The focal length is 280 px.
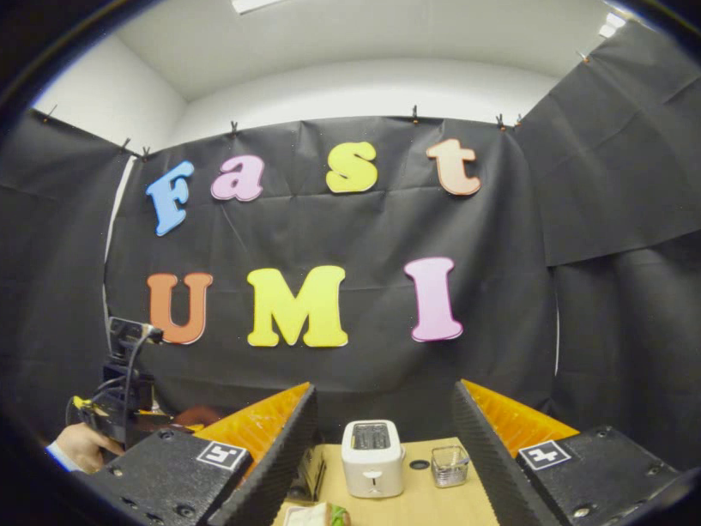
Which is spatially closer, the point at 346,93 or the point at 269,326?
the point at 269,326

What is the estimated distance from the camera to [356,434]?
54.6cm

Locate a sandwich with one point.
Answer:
(311, 522)

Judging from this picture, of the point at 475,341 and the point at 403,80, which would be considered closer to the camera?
the point at 475,341

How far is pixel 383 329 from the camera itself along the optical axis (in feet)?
2.84

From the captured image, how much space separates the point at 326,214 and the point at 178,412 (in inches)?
41.00

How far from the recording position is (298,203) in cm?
97.0

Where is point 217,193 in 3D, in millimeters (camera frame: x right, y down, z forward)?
(-540, -322, 992)

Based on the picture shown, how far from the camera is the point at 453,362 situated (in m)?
0.82

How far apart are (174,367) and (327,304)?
0.67m

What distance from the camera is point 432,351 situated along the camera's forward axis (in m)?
0.83

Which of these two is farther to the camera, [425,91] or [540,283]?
[425,91]

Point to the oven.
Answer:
[307,476]

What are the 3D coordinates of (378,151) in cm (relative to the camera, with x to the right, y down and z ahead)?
(10.2, -49.9, 100.0)

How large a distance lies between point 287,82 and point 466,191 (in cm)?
122.5

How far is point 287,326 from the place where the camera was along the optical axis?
892 mm

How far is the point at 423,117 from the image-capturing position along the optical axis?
102.6cm

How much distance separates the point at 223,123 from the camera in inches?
45.67

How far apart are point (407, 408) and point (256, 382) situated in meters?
0.54
